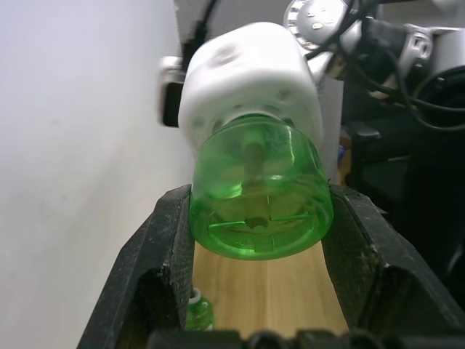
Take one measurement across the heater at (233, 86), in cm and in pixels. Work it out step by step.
True span ≈ 4.8 cm
Opposite edges: (183, 88), (315, 85)
Apparent span = √((315 - 183)² + (88 - 85)²) = 132 px
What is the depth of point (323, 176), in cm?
8.2
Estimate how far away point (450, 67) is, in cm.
24.3
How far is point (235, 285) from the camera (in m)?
0.385
